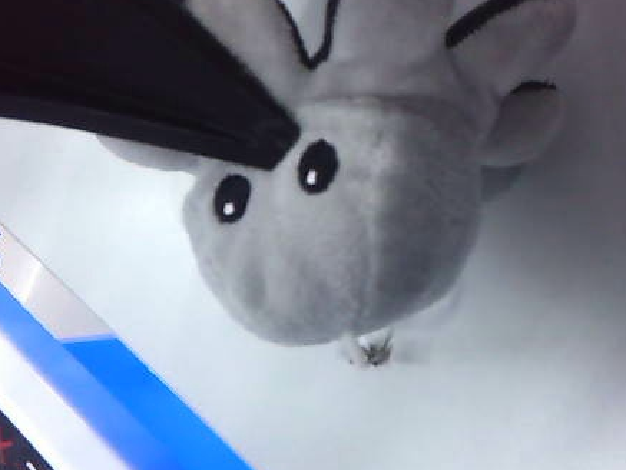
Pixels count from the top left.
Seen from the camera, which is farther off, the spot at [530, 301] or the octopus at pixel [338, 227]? The spot at [530, 301], it's more distant.
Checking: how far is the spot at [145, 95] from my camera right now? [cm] 11.2cm.
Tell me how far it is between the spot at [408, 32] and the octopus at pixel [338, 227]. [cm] Roughly 3.4cm in a straight line.
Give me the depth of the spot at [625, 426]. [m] I'd say 0.165m.
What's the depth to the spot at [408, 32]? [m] 0.107m, roughly.
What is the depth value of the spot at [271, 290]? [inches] It's 4.6in away.
